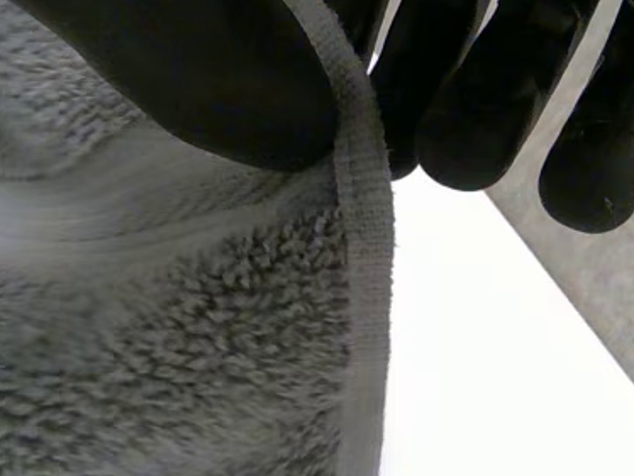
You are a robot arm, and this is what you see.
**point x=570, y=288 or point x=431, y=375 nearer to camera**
point x=431, y=375

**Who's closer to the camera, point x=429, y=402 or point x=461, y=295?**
point x=429, y=402

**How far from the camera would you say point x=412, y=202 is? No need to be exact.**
~578 mm

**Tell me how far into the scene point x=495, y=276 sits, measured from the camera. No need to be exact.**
~581 mm

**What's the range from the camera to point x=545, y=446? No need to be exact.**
~474 mm

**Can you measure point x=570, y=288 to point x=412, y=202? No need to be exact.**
~187 mm

